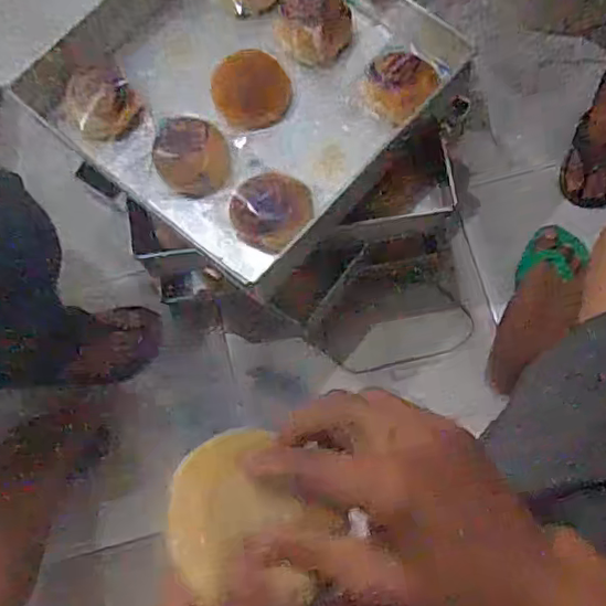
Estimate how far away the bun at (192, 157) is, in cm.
74.4
